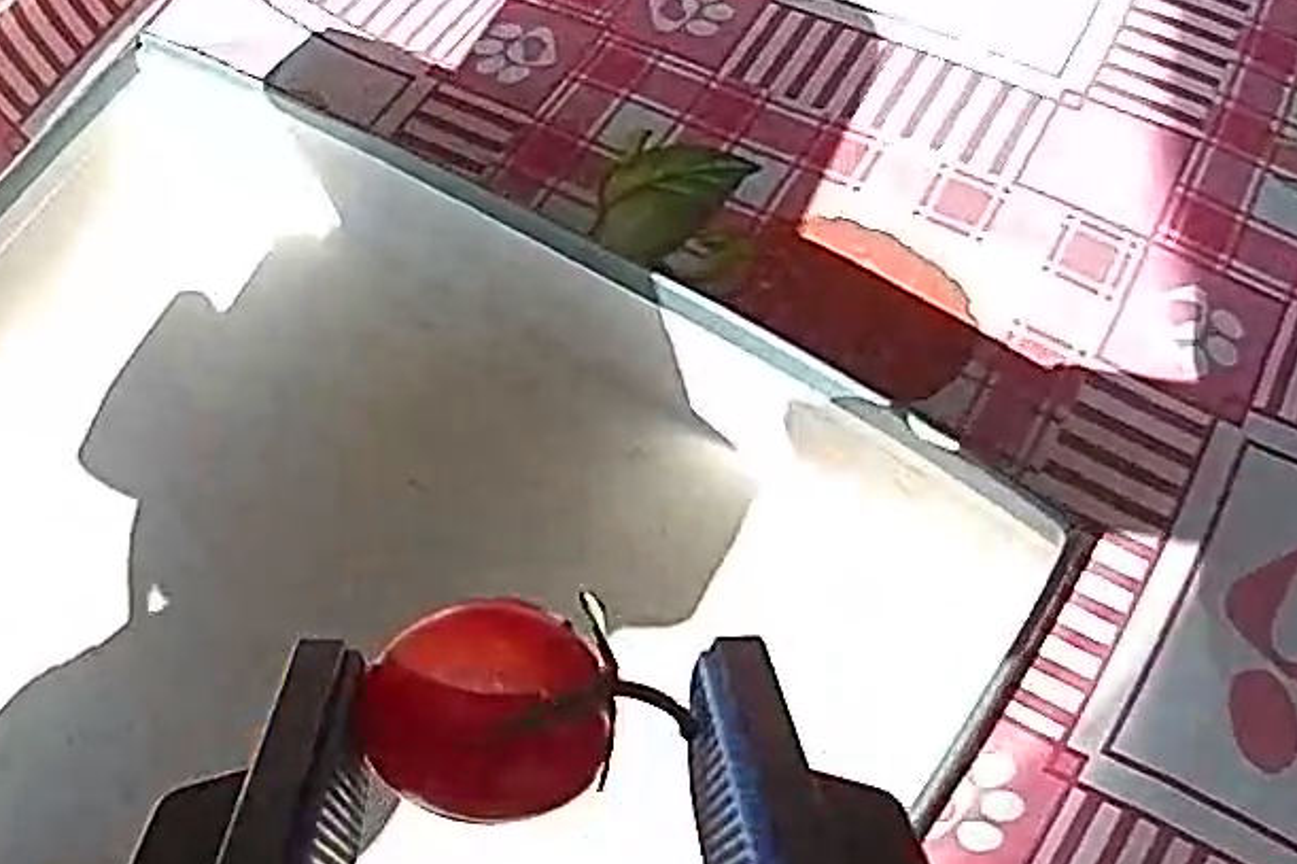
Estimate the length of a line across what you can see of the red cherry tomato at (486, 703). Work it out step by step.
Physical size ≈ 2.0 cm
Endpoints: (474, 821), (498, 600)
Apparent size = √((498 − 474)² + (821 − 600)²) = 222 px
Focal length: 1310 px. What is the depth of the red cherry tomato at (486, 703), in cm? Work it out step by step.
Distance = focal length × physical size ÷ apparent size = 1310 × 2.0 ÷ 222 = 11.8 cm
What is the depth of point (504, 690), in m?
0.112
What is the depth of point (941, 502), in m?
0.185
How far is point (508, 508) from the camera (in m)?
0.223
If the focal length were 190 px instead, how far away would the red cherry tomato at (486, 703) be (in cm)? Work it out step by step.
Distance = focal length × physical size ÷ apparent size = 190 × 2.0 ÷ 222 = 1.7 cm
